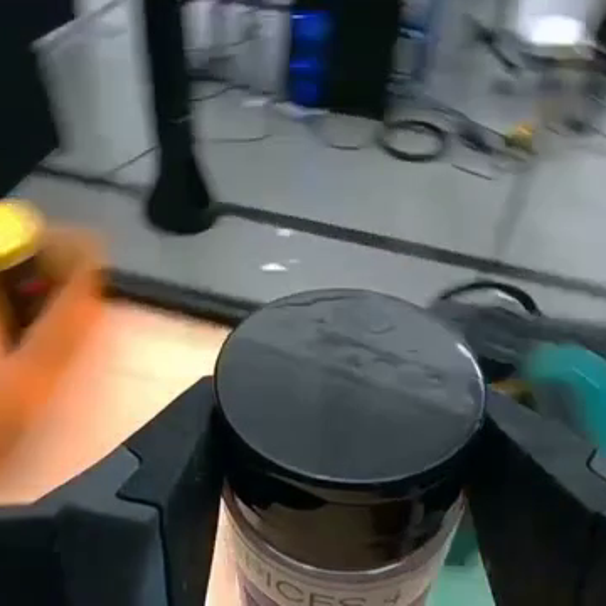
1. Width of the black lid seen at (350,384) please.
The breadth of the black lid seen at (350,384) is about 3.9 cm.
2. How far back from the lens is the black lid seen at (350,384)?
The picture puts the black lid seen at (350,384) at a depth of 9.1 cm.
